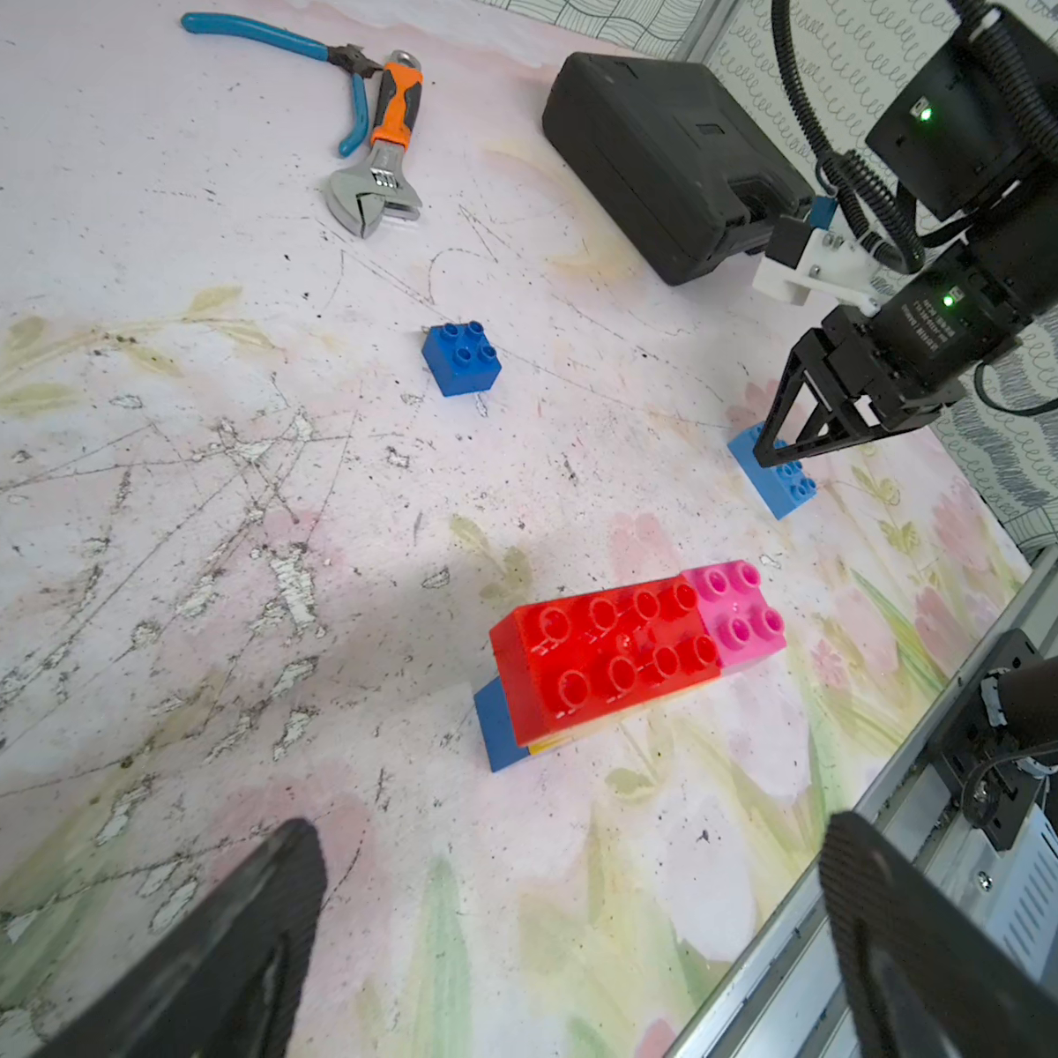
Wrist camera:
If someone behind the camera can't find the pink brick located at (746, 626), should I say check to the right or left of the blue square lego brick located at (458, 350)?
right
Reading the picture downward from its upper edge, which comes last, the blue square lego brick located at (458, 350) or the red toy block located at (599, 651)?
the red toy block
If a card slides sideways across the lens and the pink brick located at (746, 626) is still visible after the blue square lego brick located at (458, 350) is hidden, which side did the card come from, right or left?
left
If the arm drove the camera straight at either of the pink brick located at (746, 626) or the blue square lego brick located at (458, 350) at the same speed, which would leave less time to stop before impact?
the pink brick
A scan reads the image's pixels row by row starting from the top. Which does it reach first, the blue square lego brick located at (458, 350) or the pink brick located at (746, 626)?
the blue square lego brick
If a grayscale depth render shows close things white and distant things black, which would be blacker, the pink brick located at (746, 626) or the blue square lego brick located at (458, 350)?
the blue square lego brick
